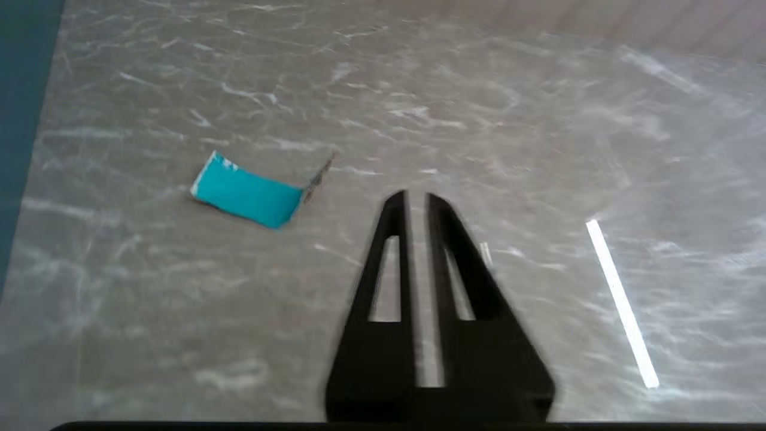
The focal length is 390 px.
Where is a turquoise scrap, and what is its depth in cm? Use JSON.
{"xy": [248, 195], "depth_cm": 29.9}
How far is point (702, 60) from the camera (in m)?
0.612
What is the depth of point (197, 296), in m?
0.257
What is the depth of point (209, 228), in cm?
28.0
